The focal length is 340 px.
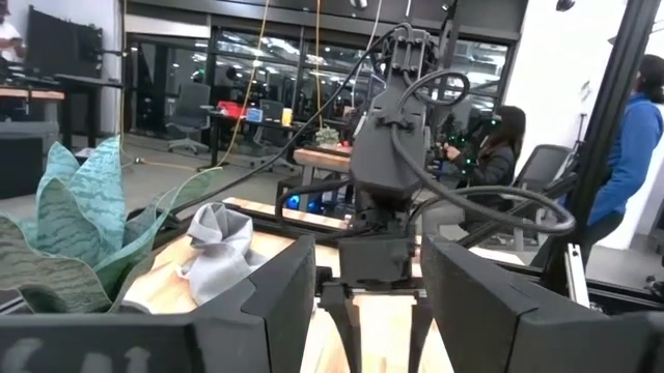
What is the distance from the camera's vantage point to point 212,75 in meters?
4.42

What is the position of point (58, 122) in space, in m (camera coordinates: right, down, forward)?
(-2.479, -0.601, 2.973)

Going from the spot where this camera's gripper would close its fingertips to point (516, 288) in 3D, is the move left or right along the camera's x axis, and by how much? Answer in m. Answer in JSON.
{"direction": "right", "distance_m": 0.026}

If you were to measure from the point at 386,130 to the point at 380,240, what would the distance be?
0.09 m

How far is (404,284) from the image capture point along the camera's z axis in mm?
305

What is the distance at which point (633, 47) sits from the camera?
58.5cm

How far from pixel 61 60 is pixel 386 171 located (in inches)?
160.05

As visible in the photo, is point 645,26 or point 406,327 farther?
point 645,26

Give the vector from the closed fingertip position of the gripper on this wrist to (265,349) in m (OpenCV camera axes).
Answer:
(-0.022, 0.008, -0.052)

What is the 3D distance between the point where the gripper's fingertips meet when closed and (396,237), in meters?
0.17

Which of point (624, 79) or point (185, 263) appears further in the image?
point (624, 79)

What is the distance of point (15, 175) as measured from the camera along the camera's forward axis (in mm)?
2602

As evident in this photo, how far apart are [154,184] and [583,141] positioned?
345.6 centimetres

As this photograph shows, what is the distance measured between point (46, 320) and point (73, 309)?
283 millimetres

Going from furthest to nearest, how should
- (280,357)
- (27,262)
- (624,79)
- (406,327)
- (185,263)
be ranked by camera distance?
(624,79) → (185,263) → (406,327) → (27,262) → (280,357)

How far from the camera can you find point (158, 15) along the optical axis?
426.4 centimetres

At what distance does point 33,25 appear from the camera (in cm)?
294.3

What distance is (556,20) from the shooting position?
3.69 metres

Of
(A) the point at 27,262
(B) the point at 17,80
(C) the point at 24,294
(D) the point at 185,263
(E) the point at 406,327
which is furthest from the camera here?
(B) the point at 17,80

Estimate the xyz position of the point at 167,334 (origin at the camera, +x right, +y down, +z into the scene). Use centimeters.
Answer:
(-1.8, 1.5, 3.5)

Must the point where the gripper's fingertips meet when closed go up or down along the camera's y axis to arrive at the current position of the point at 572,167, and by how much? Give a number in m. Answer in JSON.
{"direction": "up", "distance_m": 0.063}

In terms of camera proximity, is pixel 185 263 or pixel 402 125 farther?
pixel 185 263

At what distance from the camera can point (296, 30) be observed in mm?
4202

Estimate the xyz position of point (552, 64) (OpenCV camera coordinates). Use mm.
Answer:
(2412, -1392, 3694)

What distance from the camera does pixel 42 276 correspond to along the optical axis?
21.3cm

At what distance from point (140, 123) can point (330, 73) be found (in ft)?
8.93

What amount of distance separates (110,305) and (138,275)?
3.0cm
